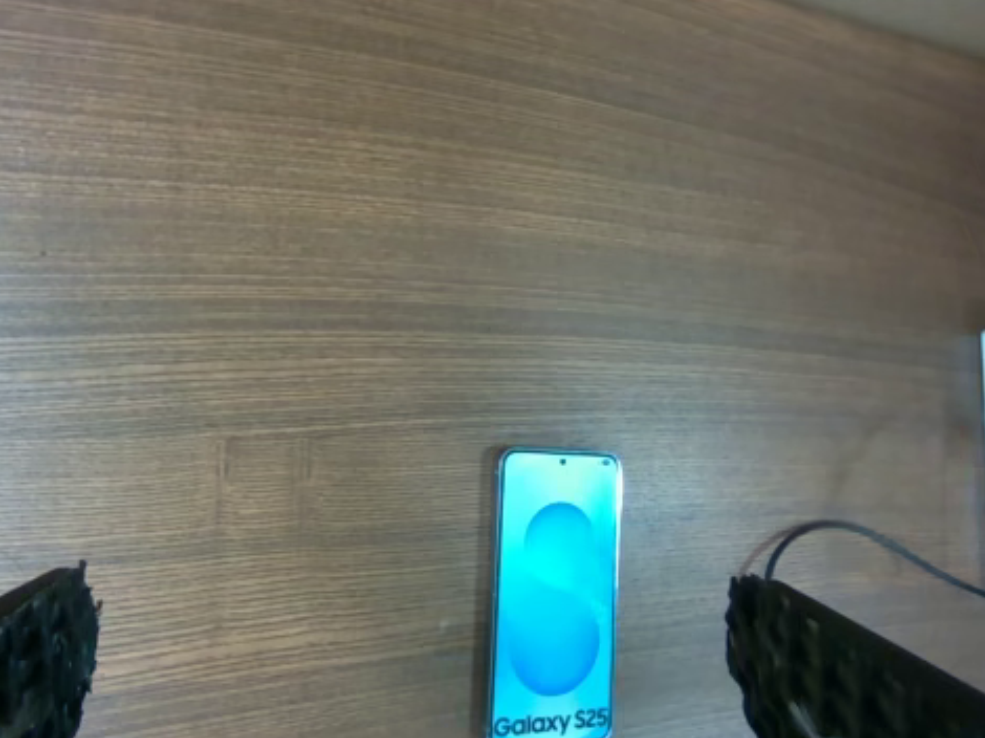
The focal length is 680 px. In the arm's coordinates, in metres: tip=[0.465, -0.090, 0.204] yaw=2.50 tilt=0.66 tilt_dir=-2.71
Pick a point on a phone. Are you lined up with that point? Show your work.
Phone: at (560, 485)
Going straight down, the gripper lands at: (248, 498)
Offset right in the image ≈ 0.153 m
Offset up in the image ≈ 0.006 m
Image right, in the arm's axes = (cos(yaw), sin(yaw)) = (cos(2.50), sin(2.50)) = (-0.801, 0.598)
Image up, in the arm's axes = (-sin(yaw), cos(yaw)) = (-0.598, -0.801)
Move = offset right * image right + offset up * image up = 0.153 * (-0.801, 0.598) + 0.006 * (-0.598, -0.801) = (-0.126, 0.087) m
New position = tip + move = (0.465, -0.090) + (-0.126, 0.087) = (0.339, -0.003) m
Distance to move = sqrt((-0.126)^2 + 0.087^2) = 0.153 m
Lined up (within 0.02 m)? 0.153 >= 0.02, so no
